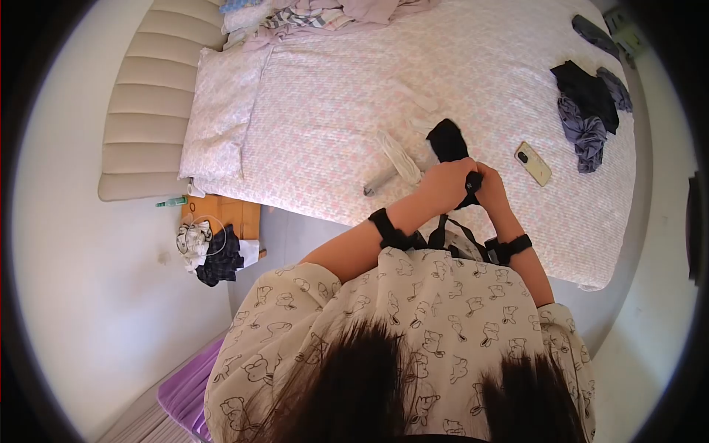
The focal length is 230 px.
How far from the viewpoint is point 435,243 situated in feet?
1.178

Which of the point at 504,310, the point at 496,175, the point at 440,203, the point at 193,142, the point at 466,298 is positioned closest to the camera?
the point at 504,310

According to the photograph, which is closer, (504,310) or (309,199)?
(504,310)

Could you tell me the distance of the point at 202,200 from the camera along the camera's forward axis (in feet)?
3.401

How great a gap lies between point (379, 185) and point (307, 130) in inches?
13.57

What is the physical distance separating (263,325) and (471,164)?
0.353m

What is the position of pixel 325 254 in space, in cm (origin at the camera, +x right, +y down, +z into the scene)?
(-4.7, 3.7, 32.4)

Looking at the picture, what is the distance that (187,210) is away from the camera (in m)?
1.094

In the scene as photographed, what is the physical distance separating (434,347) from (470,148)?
2.203 ft

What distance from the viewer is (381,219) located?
310mm

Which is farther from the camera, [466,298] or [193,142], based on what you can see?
[193,142]

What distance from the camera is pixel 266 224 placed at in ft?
4.938

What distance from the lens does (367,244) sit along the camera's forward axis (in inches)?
12.14

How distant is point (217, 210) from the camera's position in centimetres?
101.7

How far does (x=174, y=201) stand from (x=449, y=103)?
146.8 centimetres

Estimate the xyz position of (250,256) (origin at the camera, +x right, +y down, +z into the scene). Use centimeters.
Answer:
(-68.3, 17.2, 131.0)

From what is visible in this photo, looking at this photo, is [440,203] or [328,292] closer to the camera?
[328,292]

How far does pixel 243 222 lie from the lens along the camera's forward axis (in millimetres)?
1257

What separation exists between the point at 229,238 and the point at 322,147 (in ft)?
2.397

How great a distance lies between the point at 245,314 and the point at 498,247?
40.6 centimetres

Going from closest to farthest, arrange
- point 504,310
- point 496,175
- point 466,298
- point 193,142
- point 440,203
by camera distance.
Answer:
1. point 504,310
2. point 466,298
3. point 440,203
4. point 496,175
5. point 193,142

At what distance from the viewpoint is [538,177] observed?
1.942 feet

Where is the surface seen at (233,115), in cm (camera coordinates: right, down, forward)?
(-54.7, -49.6, 79.4)
